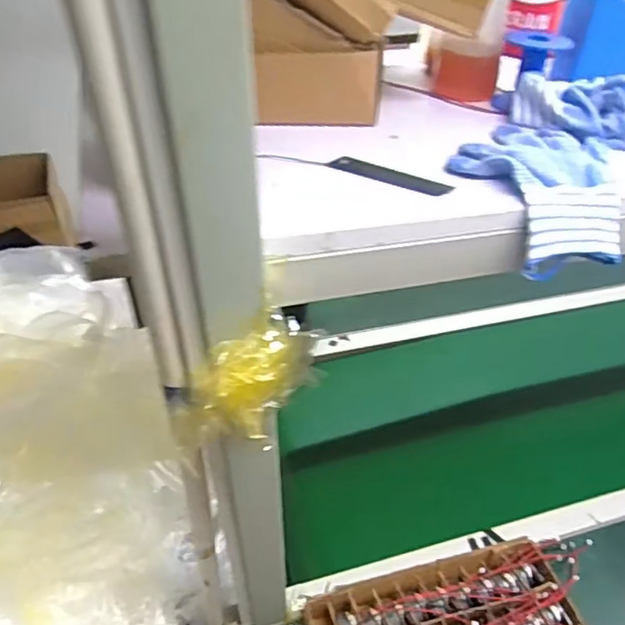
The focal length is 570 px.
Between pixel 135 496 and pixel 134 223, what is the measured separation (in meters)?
0.420

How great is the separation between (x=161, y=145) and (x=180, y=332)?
0.117 meters

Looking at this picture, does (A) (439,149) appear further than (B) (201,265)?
Yes

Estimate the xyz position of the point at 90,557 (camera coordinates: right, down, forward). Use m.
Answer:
(-0.244, 0.270, 0.625)

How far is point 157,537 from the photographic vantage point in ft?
2.117

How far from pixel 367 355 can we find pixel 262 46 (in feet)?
2.132

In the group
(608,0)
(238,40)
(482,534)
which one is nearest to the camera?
(238,40)

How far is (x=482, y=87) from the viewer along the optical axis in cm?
60.8

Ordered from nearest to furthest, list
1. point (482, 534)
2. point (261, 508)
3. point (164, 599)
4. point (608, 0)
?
point (261, 508), point (608, 0), point (164, 599), point (482, 534)

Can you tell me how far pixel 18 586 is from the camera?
0.595 metres

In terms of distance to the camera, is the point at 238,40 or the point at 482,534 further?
the point at 482,534

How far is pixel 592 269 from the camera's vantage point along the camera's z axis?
44.87 inches

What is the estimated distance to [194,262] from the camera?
334mm

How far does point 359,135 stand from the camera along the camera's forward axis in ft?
1.733

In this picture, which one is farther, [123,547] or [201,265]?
[123,547]

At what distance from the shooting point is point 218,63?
0.274 metres

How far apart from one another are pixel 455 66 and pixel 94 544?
636 mm

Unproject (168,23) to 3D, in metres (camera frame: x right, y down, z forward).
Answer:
(-0.059, -0.118, 0.259)

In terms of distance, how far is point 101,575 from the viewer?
2.070 feet

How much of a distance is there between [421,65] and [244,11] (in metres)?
0.464

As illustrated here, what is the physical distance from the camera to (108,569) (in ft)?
2.085

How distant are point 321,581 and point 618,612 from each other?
38.0cm

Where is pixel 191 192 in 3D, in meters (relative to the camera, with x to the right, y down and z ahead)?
(-0.060, -0.059, 0.306)
